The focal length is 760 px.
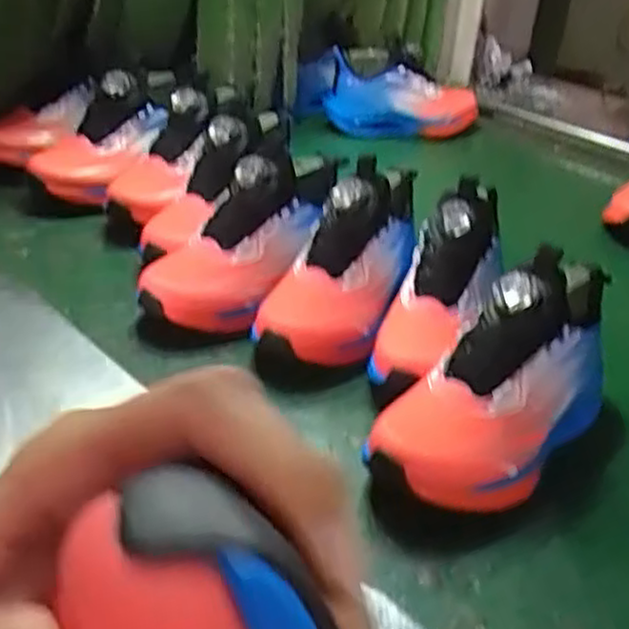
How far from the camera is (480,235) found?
0.596 metres

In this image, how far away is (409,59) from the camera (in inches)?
40.30

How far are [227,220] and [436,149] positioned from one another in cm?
53.0

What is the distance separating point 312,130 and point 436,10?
31.2 cm

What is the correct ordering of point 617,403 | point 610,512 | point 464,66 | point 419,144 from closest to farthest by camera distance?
1. point 610,512
2. point 617,403
3. point 419,144
4. point 464,66

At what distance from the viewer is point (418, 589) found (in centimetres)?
42.4

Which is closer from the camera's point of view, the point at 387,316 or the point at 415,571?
the point at 415,571

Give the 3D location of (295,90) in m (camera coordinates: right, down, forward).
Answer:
(-0.026, -0.313, 1.056)

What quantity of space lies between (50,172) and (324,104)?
441 mm

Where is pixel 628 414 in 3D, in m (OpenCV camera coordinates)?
(0.239, 0.076, 0.578)

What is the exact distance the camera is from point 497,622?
1.313ft

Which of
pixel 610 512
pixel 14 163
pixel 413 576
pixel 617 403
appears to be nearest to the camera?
pixel 413 576

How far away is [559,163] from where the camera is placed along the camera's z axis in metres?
1.059

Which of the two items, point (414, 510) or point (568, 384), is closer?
point (414, 510)

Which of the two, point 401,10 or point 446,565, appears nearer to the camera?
point 446,565

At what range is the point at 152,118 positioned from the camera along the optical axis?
2.700ft

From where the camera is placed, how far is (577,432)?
539mm

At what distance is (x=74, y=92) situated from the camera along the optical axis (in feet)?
2.742

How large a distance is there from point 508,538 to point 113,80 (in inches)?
23.60

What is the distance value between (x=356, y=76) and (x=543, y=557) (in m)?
0.763

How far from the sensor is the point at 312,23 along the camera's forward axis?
1.064 metres

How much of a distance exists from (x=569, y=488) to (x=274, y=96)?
0.708 meters

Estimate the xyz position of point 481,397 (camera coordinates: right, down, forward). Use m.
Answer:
(0.105, 0.052, 0.479)
